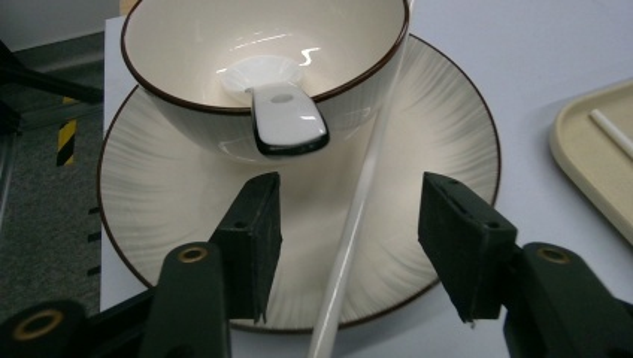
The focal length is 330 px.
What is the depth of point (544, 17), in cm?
23.8
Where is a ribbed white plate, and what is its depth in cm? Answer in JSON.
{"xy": [170, 185], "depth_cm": 16.4}
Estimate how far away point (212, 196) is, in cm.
16.2
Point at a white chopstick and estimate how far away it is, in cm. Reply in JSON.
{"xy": [615, 134], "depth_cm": 17.3}
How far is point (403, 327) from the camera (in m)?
0.133
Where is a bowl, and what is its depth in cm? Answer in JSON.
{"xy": [187, 39], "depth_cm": 15.2}
